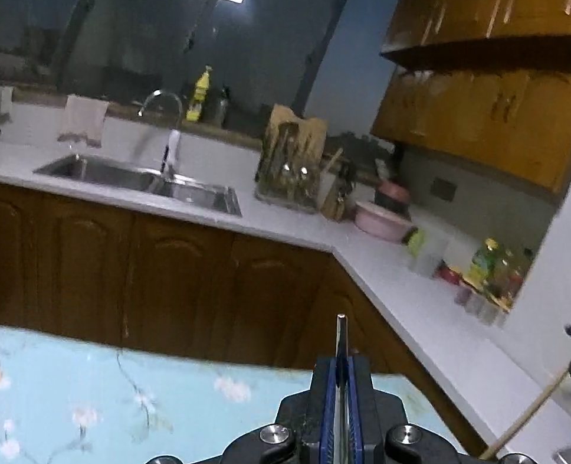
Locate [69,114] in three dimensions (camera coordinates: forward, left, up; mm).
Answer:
(1432, 1027, 570)

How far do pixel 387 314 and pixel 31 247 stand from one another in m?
1.216

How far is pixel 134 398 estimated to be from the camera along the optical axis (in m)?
0.449

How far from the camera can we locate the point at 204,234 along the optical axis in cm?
122.3

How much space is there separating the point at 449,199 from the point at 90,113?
1724 mm

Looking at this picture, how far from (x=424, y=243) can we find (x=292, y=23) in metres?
1.331

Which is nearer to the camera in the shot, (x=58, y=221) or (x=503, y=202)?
(x=58, y=221)

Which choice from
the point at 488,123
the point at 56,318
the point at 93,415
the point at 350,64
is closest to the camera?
the point at 93,415

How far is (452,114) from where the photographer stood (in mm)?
1245

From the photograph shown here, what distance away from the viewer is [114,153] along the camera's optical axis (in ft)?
5.139

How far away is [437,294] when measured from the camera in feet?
3.773

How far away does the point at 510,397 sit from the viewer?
2.008ft

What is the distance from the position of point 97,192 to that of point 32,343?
747mm

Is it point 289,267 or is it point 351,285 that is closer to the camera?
point 351,285

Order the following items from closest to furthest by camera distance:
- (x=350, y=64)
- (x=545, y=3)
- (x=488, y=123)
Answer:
(x=545, y=3)
(x=488, y=123)
(x=350, y=64)

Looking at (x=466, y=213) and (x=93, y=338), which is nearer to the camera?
(x=93, y=338)

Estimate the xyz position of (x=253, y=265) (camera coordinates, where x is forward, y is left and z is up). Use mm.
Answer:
(1298, 116, -117)

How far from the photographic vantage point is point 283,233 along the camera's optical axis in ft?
4.229

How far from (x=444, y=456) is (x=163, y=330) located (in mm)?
1382

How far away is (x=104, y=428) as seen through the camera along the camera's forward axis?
0.378 meters

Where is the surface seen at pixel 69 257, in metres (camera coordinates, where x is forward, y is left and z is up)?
(1.134, 0.774, -0.066)

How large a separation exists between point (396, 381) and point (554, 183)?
0.656 metres

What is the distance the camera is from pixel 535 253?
1.042 meters
